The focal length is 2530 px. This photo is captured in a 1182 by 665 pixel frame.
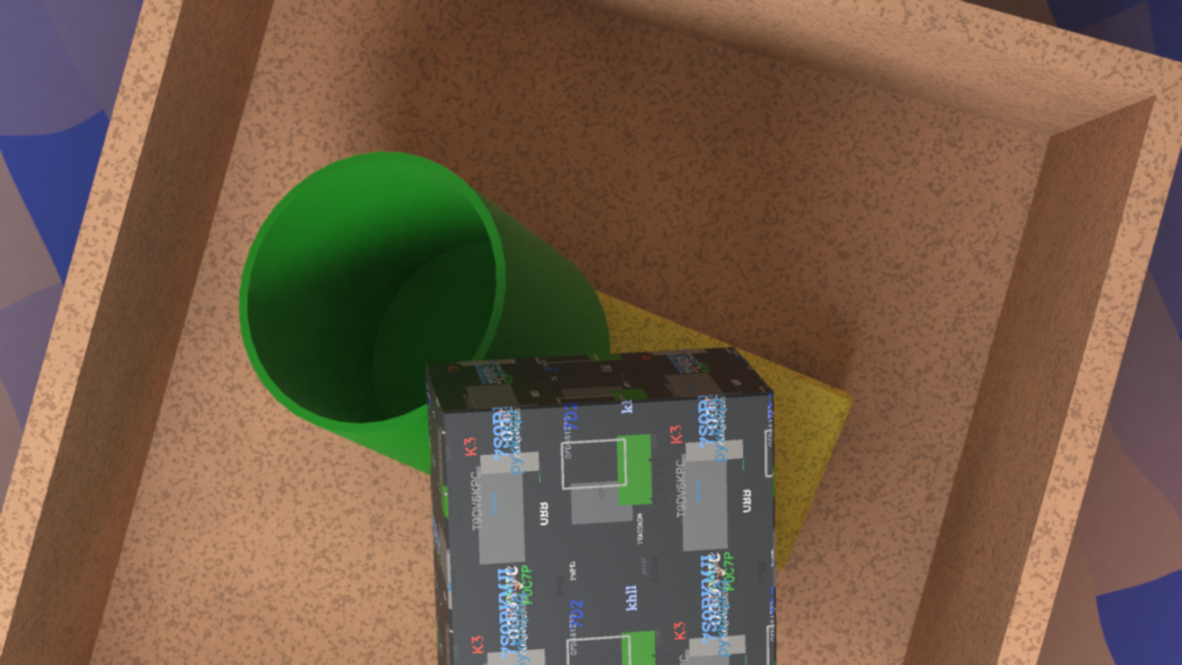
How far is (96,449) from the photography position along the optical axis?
31.20 inches

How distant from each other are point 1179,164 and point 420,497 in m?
0.295

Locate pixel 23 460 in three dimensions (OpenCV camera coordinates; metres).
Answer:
(-0.164, 0.037, 0.730)

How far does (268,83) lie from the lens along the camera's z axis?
89.7 cm

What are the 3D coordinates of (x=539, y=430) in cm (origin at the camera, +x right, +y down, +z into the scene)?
(-1.4, 2.7, 70.1)

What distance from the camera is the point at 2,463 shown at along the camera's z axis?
0.900 metres

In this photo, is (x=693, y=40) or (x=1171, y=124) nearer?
(x=1171, y=124)

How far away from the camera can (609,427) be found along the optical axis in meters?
0.703

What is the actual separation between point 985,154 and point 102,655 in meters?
0.361

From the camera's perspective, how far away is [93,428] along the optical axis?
2.548 feet

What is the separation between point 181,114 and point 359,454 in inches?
6.67

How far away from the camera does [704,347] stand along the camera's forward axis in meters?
0.864

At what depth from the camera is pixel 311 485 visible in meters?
0.898

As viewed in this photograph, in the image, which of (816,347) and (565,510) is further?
(816,347)

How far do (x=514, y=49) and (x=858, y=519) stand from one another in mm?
207

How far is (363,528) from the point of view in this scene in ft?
2.946

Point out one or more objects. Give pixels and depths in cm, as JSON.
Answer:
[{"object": "mug", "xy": [399, 296], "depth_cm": 88.1}]

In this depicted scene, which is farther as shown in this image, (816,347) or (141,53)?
(816,347)
